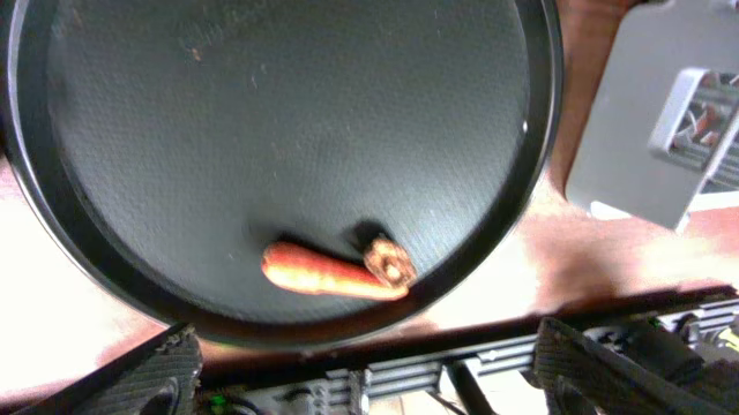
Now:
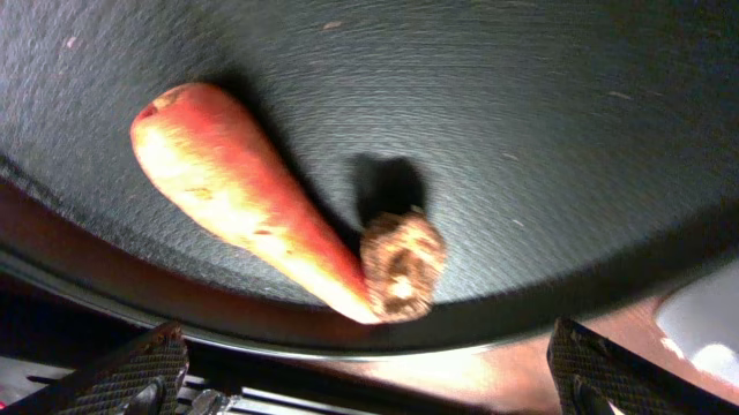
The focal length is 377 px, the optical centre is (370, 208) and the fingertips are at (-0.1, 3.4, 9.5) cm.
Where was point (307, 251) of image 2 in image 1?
[344, 278]
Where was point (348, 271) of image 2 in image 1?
[366, 277]
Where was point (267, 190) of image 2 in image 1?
[313, 264]
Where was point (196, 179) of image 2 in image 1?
[289, 275]
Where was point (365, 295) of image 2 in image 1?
[381, 284]
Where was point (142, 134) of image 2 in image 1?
[268, 271]
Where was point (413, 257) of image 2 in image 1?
[388, 255]
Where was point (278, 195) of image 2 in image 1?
[318, 263]
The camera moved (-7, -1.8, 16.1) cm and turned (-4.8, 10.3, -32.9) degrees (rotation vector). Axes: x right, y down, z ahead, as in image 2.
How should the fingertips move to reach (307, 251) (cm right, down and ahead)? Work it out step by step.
In image 1: (344, 278)
Lens distortion: small
Without the rotation = (344, 278) rotated by (4.8, -10.3, 32.9) degrees = (252, 204)
Shift in x = 252 − 307 = -55 px
Pixels from centre = 252 − 370 = -118 px
Depth = (focal length × move right − pixels from centre × move ahead) ÷ shift = (377 × (-7) − (-118) × 16.1) ÷ (-55) = (-2639 − (-1899.8)) ÷ (-55) = -739.2 ÷ (-55) = 13.4 cm
Right of the camera = (x − centre x) × depth ÷ focal length = (307 − 370) × 13.4 ÷ 377 = -2.2 cm
Down from the camera = (y − centre y) × depth ÷ focal length = (251 − 208) × 13.4 ÷ 377 = 1.5 cm
Offset = (right, down, depth) − fingertips = (-2.2, 1.5, 13.4) − (-0.1, 3.4, 9.5) = (-2.1, -1.9, 3.9) cm
Would closing now pinch that exact spot? no
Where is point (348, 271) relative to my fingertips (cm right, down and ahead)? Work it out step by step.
In image 1: (366, 277)
Lens distortion: small
Without the rotation = (366, 277) rotated by (4.8, -10.3, 32.9) degrees = (273, 215)
Shift in x = 273 − 348 = -75 px
Pixels from centre = 273 − 370 = -97 px
Depth = (focal length × move right − pixels from centre × move ahead) ÷ shift = (377 × (-7) − (-97) × 16.1) ÷ (-75) = (-2639 − (-1561.7)) ÷ (-75) = -1077.3 ÷ (-75) = 14.4 cm
Right of the camera = (x − centre x) × depth ÷ focal length = (348 − 370) × 14.4 ÷ 377 = -0.8 cm
Down from the camera = (y − centre y) × depth ÷ focal length = (271 − 208) × 14.4 ÷ 377 = 2.4 cm
Offset = (right, down, depth) − fingertips = (-0.8, 2.4, 14.4) − (-0.1, 3.4, 9.5) = (-0.7, -1.0, 4.9) cm
Would closing now pinch that exact spot? no
